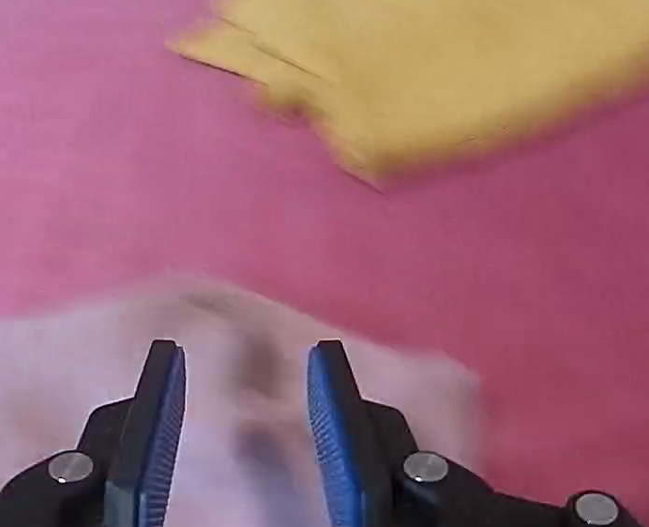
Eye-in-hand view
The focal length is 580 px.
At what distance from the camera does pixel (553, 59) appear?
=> 28.3 centimetres.
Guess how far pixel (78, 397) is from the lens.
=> 19.7 centimetres.
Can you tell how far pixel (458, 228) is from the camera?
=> 23.5 centimetres.
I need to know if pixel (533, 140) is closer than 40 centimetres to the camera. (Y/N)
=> Y.
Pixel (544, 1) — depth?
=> 32.0 centimetres.
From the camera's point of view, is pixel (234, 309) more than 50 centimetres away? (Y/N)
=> N.
